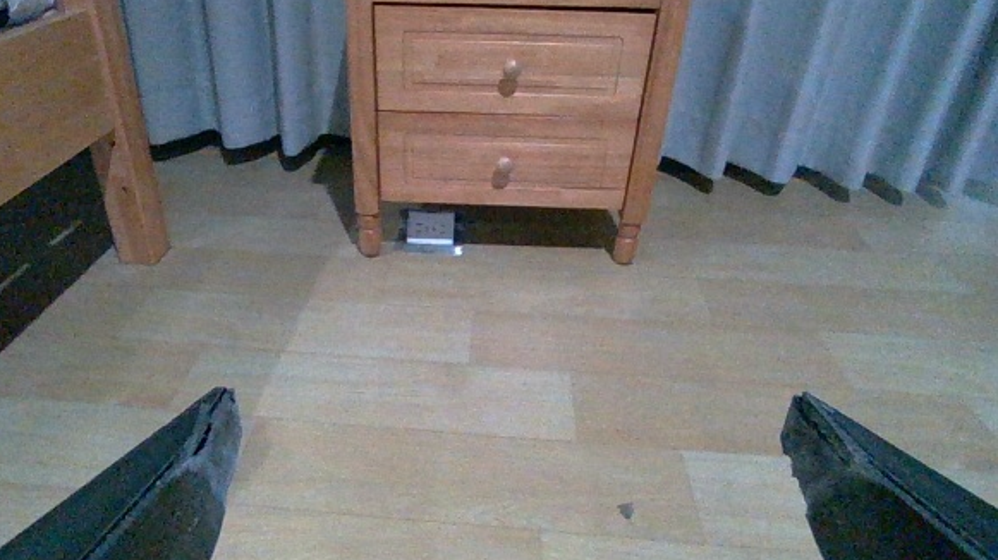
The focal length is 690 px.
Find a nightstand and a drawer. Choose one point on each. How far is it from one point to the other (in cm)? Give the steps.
Nightstand: pixel (514, 36), depth ≈ 91.6 cm
Drawer: pixel (445, 59), depth ≈ 93.2 cm
Difference across the image ≈ 9.5 cm
Depth difference = 93.2 - 91.6 = 1.6 cm
Straight-line distance = √(difference across the image² + depth difference²) = √(9.5² + 1.6²) = 9.6 cm
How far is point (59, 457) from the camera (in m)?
0.747
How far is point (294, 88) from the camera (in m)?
1.266
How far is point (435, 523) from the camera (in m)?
0.694
